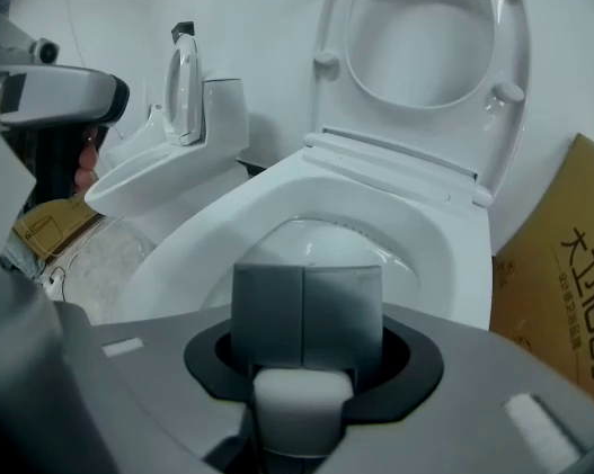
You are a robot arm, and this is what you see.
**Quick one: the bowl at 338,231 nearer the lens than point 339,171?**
No

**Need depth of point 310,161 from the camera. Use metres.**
0.294 m

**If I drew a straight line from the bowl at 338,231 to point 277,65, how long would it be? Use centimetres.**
72.1 cm

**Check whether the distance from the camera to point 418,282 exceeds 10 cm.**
Yes

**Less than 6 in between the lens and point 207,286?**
No

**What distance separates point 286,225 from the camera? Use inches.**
12.6 in

